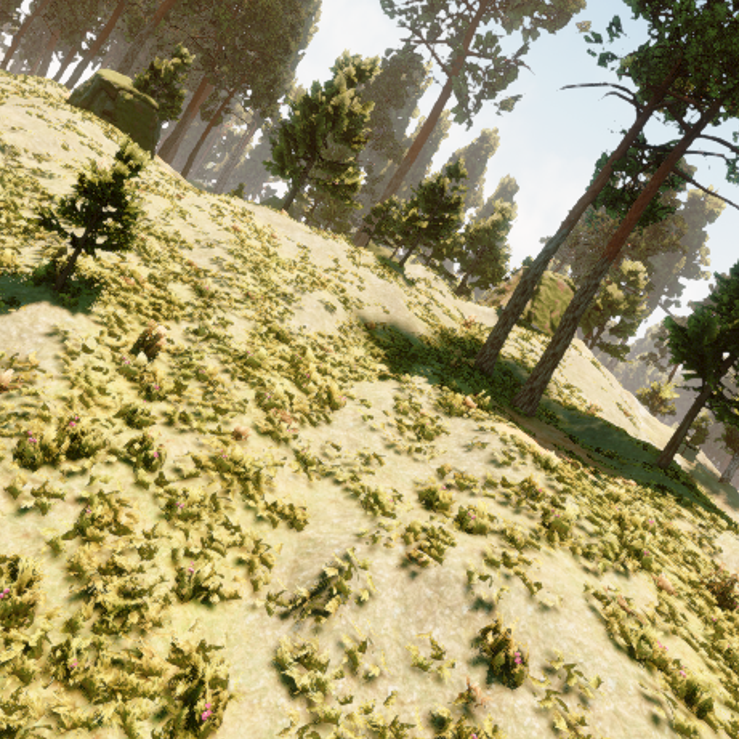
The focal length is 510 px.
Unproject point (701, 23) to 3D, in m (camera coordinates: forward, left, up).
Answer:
(15.55, -10.87, 11.36)

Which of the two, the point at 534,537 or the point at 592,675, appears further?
the point at 534,537

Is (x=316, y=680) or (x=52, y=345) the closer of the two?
(x=316, y=680)

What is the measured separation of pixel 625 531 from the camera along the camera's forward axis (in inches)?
402

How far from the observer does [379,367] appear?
15718 mm

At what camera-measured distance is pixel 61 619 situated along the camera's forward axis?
665 cm

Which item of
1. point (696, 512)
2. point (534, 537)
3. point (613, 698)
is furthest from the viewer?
point (696, 512)

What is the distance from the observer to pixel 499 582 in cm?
831

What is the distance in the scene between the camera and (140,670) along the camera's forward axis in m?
6.36

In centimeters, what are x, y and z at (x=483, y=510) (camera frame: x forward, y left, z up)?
(948, -204, -246)

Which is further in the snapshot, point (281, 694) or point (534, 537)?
point (534, 537)

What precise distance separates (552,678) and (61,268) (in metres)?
12.5

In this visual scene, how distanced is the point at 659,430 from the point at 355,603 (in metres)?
41.2

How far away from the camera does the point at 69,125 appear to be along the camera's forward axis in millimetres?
19511

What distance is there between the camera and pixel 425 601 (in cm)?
794

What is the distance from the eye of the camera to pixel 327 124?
25.4 meters

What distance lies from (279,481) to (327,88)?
2267cm

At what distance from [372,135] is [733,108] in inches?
1873

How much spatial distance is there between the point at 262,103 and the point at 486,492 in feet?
170

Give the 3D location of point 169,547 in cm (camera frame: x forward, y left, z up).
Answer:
(781, 291, -253)

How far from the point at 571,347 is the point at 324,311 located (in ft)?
61.0

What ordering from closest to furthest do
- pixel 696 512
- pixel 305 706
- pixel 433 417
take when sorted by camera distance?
pixel 305 706 → pixel 433 417 → pixel 696 512

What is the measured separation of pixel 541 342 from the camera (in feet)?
90.5
